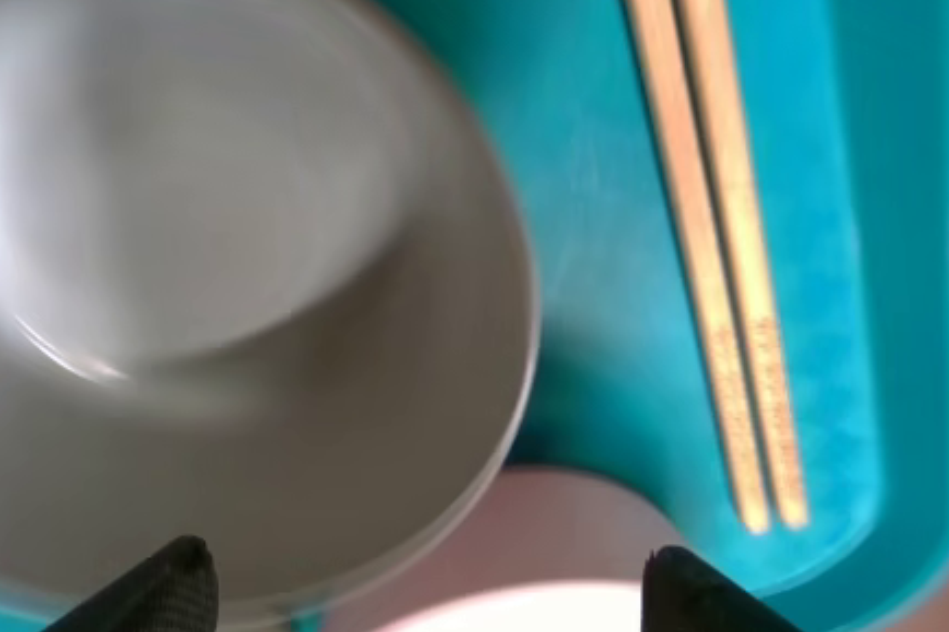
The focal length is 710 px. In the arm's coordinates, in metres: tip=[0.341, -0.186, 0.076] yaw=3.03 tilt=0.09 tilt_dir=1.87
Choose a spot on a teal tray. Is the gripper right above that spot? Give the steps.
Teal tray: pixel (856, 1)
Where the gripper would land: (419, 355)
Gap right in the picture ≈ 0.077 m
Gap up in the picture ≈ 0.063 m
Picture right, in the arm's axes = (cos(yaw), sin(yaw)) = (cos(3.03), sin(3.03)) = (-0.994, 0.111)
Picture up, in the arm's axes = (-sin(yaw), cos(yaw)) = (-0.111, -0.994)
Move = gap right · picture right + gap up · picture up = 0.077 · (-0.994, 0.111) + 0.063 · (-0.111, -0.994) = (-0.084, -0.054) m
Target = tip + move = (0.341, -0.186) + (-0.084, -0.054) = (0.257, -0.240) m
Distance to move = √((-0.084)² + (-0.054)²) = 0.100 m
Lined up (within 0.02 m)? 0.100 ≥ 0.02, so no
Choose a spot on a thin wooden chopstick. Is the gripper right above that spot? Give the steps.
Thin wooden chopstick: pixel (705, 252)
Where the gripper would land: (419, 355)
Gap right in the picture ≈ 0.062 m
Gap up in the picture ≈ 0.013 m
Picture right, in the arm's axes = (cos(yaw), sin(yaw)) = (cos(3.03), sin(3.03)) = (-0.994, 0.111)
Picture up, in the arm's axes = (-sin(yaw), cos(yaw)) = (-0.111, -0.994)
Move = gap right · picture right + gap up · picture up = 0.062 · (-0.994, 0.111) + 0.013 · (-0.111, -0.994) = (-0.063, -0.006) m
Target = tip + move = (0.341, -0.186) + (-0.063, -0.006) = (0.278, -0.192) m
Distance to move = √((-0.063)² + (-0.006)²) = 0.063 m
Lined up (within 0.02 m)? 0.063 ≥ 0.02, so no
